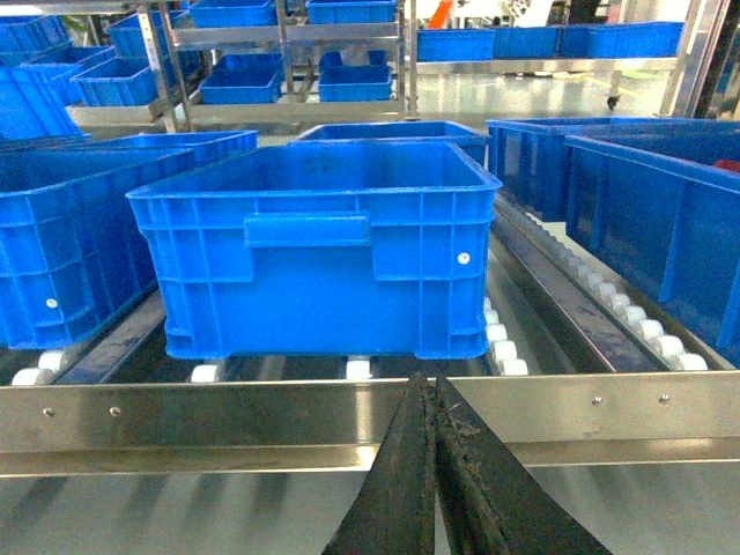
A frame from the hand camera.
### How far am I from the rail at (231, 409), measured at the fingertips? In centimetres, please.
32.8 centimetres

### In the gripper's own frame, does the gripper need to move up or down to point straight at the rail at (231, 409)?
down

